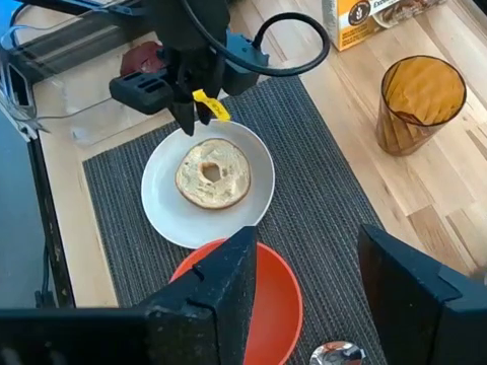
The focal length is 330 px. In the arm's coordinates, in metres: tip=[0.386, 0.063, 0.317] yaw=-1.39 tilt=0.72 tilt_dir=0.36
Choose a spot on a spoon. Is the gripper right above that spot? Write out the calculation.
Spoon: pixel (342, 351)
Spot straight below the gripper: (325, 284)
Gap right in the image: about 0.016 m
Gap up in the image: about -0.075 m
Image right, in the arm's axes = (cos(yaw), sin(yaw)) = (cos(-1.39), sin(-1.39)) = (0.180, -0.984)
Image up, in the arm's axes = (-sin(yaw), cos(yaw)) = (0.984, 0.180)
Move = gap right * image right + gap up * image up = 0.016 * (0.180, -0.984) + (-0.075) * (0.984, 0.180) = (-0.071, -0.029) m
Target = tip + move = (0.386, 0.063) + (-0.071, -0.029) = (0.315, 0.034) m
Distance to move = sqrt((-0.071)^2 + (-0.029)^2) = 0.077 m
Lined up (within 0.02 m)? 0.077 >= 0.02, so no
